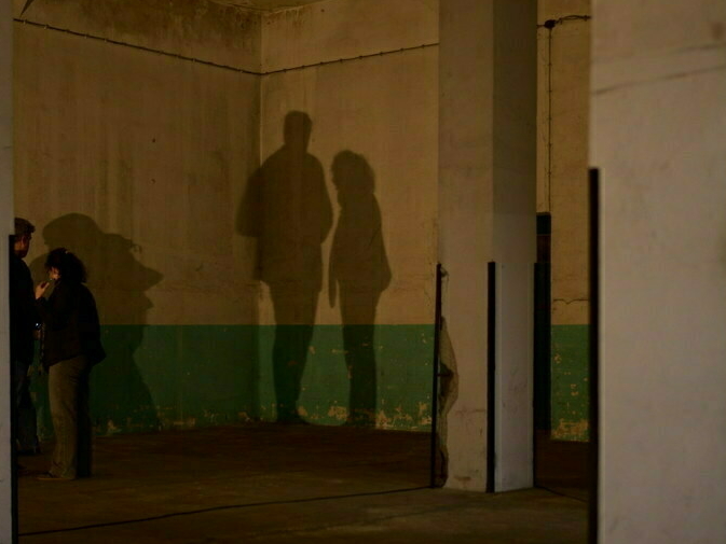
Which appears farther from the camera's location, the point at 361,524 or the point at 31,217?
the point at 31,217

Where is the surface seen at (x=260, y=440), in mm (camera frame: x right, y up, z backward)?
(-969, -1592, -12132)

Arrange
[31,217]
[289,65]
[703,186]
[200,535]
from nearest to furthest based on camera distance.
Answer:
[703,186] < [200,535] < [31,217] < [289,65]

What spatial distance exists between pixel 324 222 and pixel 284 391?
1.90 meters

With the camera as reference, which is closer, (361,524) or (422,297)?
(361,524)

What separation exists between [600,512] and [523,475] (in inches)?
180

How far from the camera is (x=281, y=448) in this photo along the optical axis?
37.0ft

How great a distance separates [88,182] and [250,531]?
21.3 ft

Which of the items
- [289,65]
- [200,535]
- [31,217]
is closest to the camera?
[200,535]

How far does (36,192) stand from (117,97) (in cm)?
143

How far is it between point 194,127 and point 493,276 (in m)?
6.01

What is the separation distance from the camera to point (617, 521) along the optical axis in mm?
3928

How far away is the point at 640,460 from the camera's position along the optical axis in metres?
3.88

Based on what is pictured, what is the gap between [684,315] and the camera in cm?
379

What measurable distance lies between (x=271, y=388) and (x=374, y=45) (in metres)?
3.87

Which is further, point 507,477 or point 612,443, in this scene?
point 507,477

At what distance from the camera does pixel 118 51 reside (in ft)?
42.0

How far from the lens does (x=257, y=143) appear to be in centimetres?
1437

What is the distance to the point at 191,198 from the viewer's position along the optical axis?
13.5 meters

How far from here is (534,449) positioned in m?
8.62

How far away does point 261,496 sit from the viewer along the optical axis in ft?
26.5

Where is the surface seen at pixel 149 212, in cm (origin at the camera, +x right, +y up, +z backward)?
(-218, 60, -1305)

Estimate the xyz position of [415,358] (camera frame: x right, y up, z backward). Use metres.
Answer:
(0.53, -0.87, -13.00)
